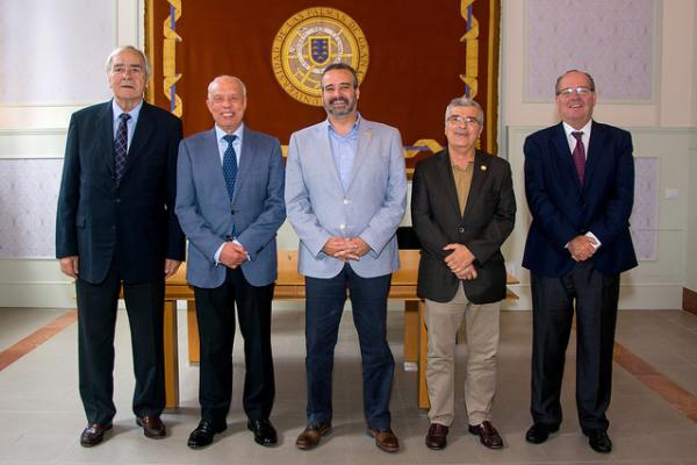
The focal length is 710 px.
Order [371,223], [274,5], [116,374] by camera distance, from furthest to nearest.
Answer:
[274,5] > [116,374] > [371,223]

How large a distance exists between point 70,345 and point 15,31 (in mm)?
2858

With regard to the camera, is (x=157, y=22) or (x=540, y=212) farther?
(x=157, y=22)

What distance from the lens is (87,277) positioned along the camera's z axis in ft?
10.4

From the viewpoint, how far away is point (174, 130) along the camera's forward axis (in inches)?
128

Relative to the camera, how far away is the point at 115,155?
3.15 m

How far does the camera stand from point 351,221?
3037 millimetres

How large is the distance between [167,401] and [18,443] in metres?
0.73

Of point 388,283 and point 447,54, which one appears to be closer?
point 388,283

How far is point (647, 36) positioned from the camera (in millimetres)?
6105

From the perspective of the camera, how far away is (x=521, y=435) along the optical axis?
3371mm

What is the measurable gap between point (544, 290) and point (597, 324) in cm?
27

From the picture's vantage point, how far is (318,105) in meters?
6.04

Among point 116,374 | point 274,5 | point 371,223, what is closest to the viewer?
point 371,223

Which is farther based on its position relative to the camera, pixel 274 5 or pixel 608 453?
pixel 274 5

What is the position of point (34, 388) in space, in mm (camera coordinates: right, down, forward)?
(-1791, 891, 4059)

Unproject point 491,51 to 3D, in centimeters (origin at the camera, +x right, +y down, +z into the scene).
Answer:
(121, -153, 602)

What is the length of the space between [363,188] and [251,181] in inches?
19.6

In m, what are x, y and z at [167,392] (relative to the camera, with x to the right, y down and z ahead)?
(-0.94, 0.83, 3.69)

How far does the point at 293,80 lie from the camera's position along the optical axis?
6020 millimetres

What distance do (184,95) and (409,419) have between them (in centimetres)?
362

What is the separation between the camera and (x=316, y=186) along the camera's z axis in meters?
3.06

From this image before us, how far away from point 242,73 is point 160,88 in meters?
0.70
